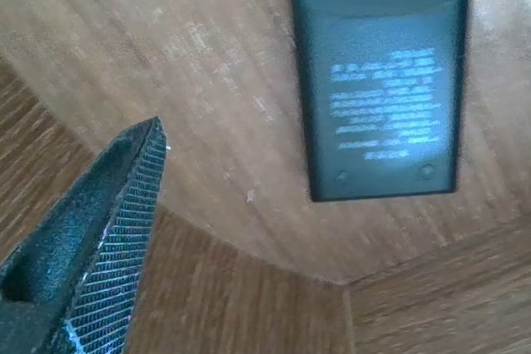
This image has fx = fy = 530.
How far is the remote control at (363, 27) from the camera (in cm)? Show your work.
Physical size ≈ 5.0 cm
Edge pixels: (295, 27), (465, 27)
Size in the image = 465 - 295 = 170 px
Distance = focal length · physical size / size in the image = 530 · 5.0 / 170 = 15.6 cm
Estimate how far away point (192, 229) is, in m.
0.21
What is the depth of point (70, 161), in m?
0.17
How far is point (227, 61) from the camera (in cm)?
17.4
